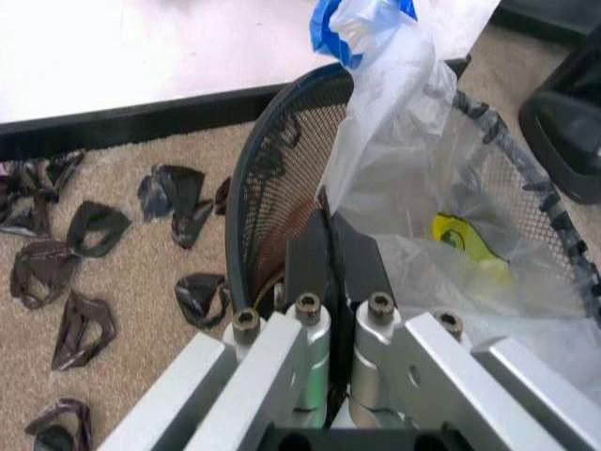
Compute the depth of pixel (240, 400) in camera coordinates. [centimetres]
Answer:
Somewhere near 6.0cm.
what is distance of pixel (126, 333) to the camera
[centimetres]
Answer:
35.6cm, roughly.
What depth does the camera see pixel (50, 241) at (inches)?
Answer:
The camera is 14.6in from pixel (50, 241).
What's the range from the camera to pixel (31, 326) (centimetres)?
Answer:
33.5cm or so.
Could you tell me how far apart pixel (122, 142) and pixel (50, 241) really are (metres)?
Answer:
0.132m or so.
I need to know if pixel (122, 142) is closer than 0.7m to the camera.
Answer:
yes
